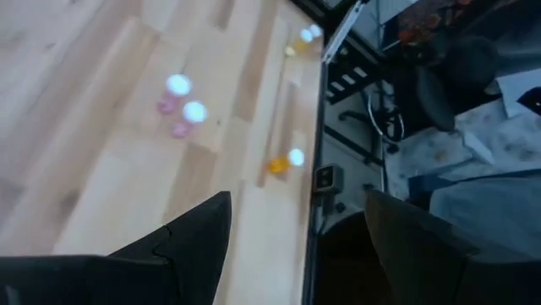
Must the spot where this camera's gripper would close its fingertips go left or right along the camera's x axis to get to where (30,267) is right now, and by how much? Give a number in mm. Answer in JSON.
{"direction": "left", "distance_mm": 42}

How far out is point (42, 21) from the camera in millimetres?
313

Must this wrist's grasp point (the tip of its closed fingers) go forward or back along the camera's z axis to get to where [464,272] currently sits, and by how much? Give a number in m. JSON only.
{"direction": "back", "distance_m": 0.051}

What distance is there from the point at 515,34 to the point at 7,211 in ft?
8.410

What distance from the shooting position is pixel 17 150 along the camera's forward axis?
0.867ft

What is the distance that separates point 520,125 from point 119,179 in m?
2.123

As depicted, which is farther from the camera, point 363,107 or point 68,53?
point 363,107

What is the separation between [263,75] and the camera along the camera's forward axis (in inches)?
20.01

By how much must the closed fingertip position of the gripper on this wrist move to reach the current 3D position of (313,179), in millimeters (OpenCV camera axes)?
(63, 25, 393)

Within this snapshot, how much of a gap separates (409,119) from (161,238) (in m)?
2.318

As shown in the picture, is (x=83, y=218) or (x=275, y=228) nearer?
(x=83, y=218)

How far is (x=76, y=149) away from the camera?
0.294 m

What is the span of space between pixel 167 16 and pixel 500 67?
2207 mm

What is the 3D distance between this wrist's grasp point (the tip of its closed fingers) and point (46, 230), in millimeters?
276

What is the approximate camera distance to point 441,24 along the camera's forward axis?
230.6cm

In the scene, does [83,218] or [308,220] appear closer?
[83,218]

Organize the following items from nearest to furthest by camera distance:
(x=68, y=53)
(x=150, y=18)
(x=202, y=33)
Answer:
(x=68, y=53) < (x=150, y=18) < (x=202, y=33)

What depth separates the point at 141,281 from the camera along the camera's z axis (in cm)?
4.7

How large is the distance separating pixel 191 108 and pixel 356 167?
1.856 m

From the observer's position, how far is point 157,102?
367 millimetres

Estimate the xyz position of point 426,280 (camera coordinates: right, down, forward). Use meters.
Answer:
(0.040, 0.033, 0.071)

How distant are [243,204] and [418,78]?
1.879 meters

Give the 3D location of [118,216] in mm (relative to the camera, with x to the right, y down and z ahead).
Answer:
(-170, 67, 299)

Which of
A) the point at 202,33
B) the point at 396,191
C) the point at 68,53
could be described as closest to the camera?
the point at 68,53

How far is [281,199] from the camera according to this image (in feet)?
1.456

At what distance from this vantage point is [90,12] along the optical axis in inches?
13.74

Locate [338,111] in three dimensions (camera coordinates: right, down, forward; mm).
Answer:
(503, -337, 2108)
